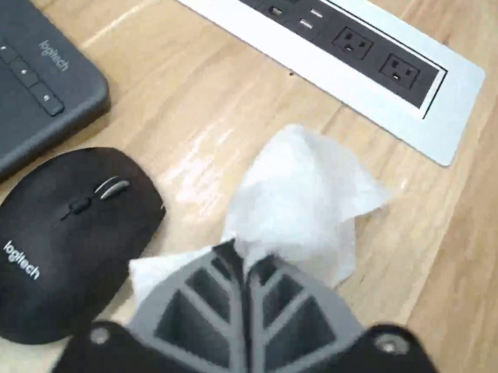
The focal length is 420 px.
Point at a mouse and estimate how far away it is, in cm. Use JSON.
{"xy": [64, 246], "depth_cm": 17.5}
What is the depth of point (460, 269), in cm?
23.8
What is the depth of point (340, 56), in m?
0.318
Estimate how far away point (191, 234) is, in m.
0.226
